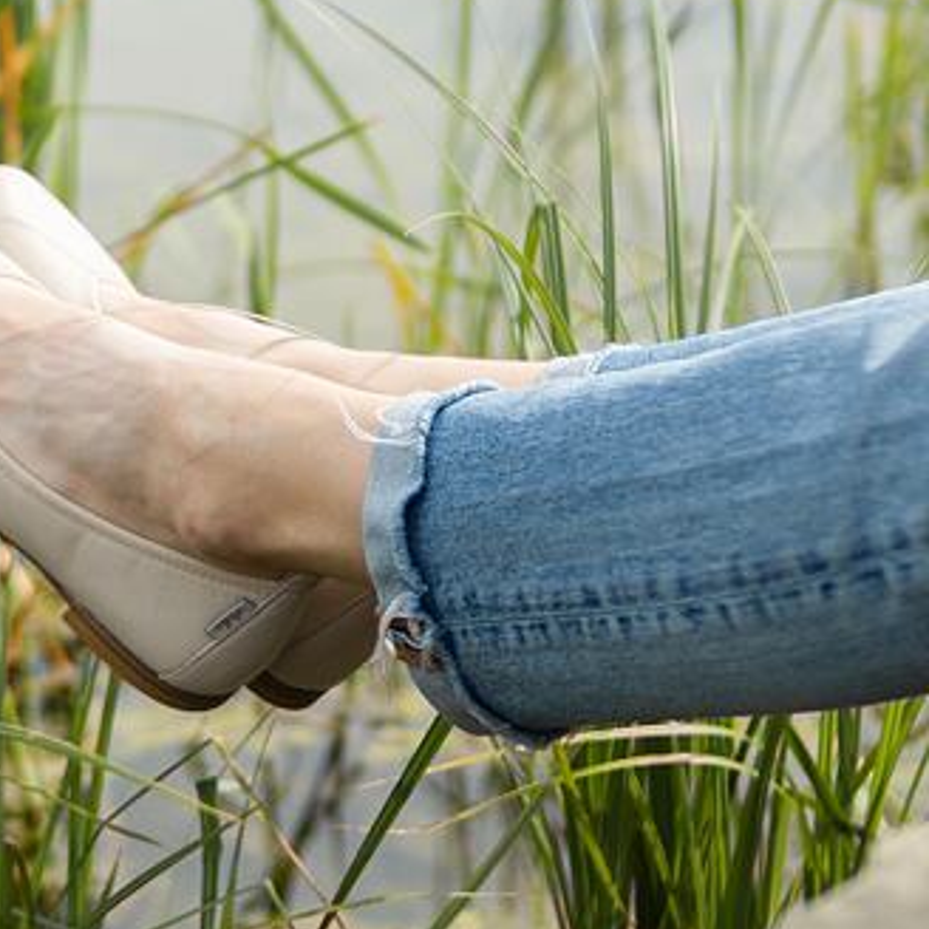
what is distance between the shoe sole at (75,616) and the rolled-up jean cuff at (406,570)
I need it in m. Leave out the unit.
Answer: 0.239
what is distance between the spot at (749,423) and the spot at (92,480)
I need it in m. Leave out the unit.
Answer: 0.338
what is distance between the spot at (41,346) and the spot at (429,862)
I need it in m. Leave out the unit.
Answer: 0.466
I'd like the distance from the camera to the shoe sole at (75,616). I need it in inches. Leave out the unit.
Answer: 59.2
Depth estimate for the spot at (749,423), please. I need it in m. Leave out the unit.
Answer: 1.228
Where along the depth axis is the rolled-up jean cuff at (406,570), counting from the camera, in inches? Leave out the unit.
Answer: 51.0
